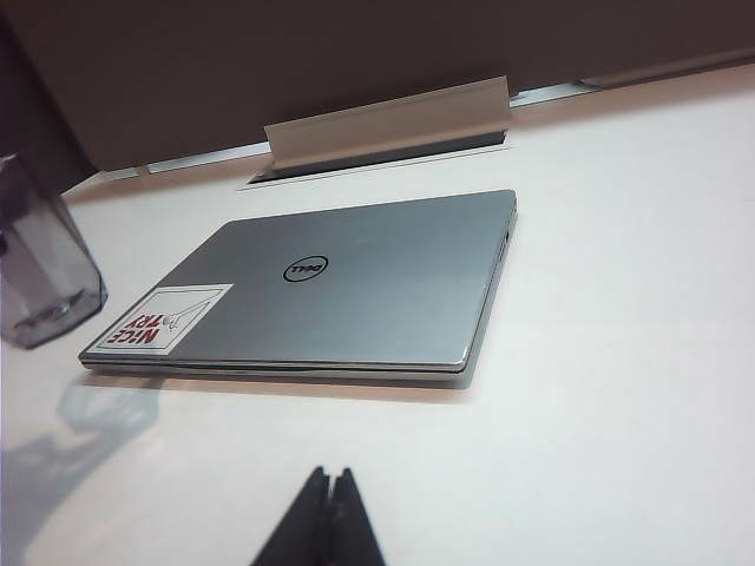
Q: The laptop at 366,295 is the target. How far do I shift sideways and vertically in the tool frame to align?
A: Left by 0.010 meters, down by 0.130 meters.
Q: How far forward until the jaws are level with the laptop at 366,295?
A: Approx. 0.263 meters.
